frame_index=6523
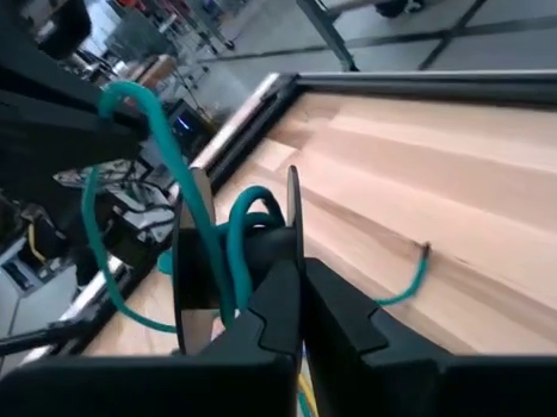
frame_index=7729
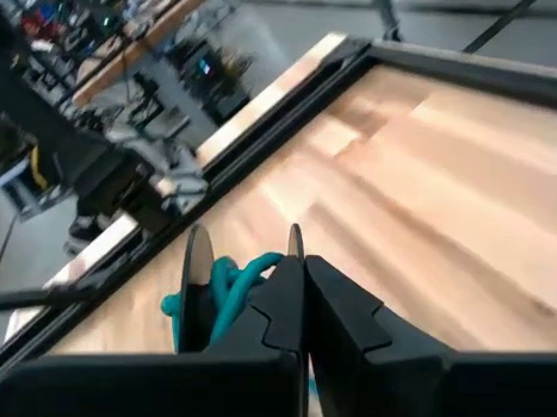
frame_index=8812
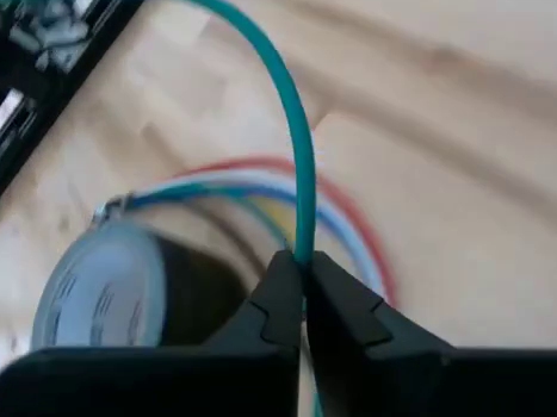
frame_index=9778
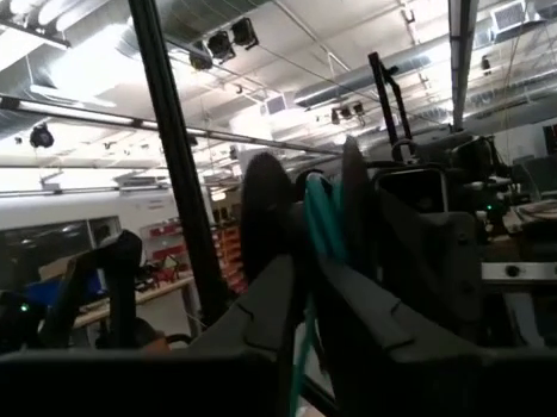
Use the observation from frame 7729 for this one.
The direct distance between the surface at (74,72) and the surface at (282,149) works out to 2002 millimeters.
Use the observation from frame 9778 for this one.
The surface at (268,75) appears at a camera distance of 4269 millimeters.
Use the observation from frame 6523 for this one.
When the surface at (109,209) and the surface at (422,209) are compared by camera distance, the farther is the surface at (109,209).
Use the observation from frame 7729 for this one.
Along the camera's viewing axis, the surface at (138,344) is 431 millimeters out.
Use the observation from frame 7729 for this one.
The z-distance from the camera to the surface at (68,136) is 429 millimeters.
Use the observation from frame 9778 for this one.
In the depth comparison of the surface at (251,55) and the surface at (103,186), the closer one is the surface at (251,55).
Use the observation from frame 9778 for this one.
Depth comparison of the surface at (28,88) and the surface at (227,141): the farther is the surface at (227,141).
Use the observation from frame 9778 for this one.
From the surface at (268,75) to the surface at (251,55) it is 463 millimeters.
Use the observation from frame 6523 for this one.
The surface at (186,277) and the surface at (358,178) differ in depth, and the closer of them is the surface at (186,277).
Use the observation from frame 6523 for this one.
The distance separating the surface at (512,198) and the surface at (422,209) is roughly 66 millimeters.
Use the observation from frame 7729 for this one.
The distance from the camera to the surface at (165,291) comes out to 467 millimeters.
